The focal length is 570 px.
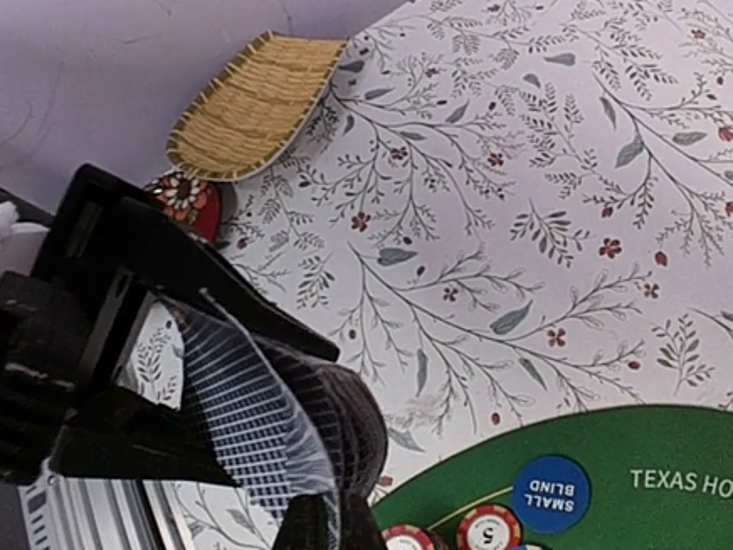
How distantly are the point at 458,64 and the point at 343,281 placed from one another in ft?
0.823

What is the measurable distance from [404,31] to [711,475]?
0.520 meters

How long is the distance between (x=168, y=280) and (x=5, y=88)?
0.521 metres

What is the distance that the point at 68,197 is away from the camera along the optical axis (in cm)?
15.9

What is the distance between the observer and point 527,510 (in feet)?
1.064

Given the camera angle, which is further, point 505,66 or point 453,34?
point 453,34

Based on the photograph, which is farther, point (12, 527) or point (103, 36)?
point (103, 36)

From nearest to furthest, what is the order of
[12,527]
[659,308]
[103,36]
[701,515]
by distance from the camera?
[701,515] → [659,308] → [12,527] → [103,36]

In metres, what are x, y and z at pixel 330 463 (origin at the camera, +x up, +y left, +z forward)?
(-0.042, 0.008, 0.123)

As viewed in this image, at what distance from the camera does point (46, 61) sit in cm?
51.9

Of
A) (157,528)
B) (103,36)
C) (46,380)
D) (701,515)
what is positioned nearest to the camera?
(46,380)

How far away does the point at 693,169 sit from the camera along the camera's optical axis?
0.396 meters

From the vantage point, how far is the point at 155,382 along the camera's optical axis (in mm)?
476

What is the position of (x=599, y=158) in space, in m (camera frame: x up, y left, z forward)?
(0.090, -0.189, 0.432)

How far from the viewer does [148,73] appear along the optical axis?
1.943 ft

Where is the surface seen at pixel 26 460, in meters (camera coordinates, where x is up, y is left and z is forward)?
(-0.036, 0.062, 0.090)

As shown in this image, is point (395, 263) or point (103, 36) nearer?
point (395, 263)

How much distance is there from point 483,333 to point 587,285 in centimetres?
8.2

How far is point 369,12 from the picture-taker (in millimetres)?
681

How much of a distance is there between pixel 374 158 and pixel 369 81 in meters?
0.108

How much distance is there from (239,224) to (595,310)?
1.082 feet

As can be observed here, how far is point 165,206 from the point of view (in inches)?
22.57

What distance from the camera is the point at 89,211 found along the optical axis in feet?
0.534
